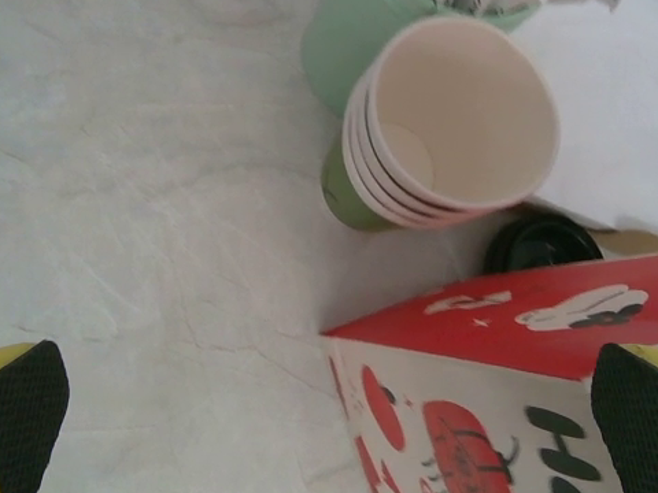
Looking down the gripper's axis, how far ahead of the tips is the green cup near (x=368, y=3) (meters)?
0.213 m.
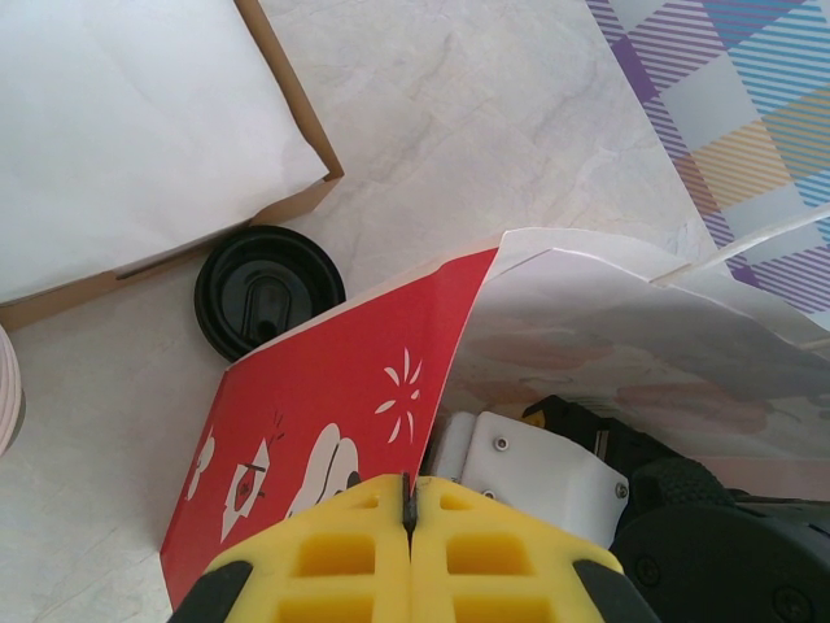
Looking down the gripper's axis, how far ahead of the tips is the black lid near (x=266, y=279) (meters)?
0.230 m.
